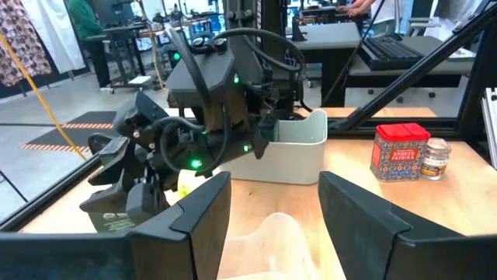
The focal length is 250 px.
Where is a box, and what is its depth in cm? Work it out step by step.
Location: (401, 139)
Endpoints: (394, 180), (404, 124)
Size in the image = sqrt((404 - 394)^2 + (180 - 124)^2) = 57 px
Real size ≈ 9.0 cm
Distance = focal length * real size / size in the image = 250 * 9.0 / 57 = 39.5 cm
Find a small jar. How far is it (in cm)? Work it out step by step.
Location: (437, 152)
Endpoints: (431, 179), (441, 138)
Size in the image = sqrt((441 - 431)^2 + (179 - 138)^2) = 42 px
Real size ≈ 6.6 cm
Distance = focal length * real size / size in the image = 250 * 6.6 / 42 = 39.3 cm
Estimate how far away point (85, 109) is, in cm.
357.7
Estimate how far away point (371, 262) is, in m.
0.07
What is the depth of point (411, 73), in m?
0.45
